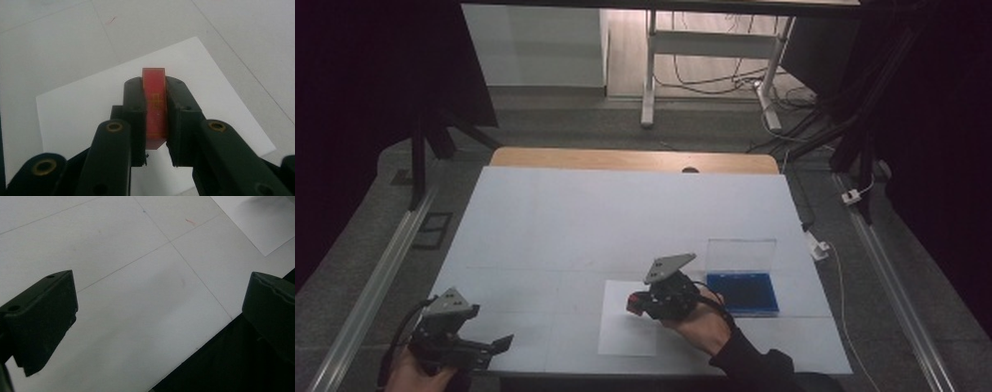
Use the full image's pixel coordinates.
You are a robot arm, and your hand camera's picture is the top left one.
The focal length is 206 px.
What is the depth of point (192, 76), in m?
0.165
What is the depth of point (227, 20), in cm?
18.9
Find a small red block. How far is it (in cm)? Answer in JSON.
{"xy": [154, 107], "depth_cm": 9.2}
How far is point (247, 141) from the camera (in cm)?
13.8
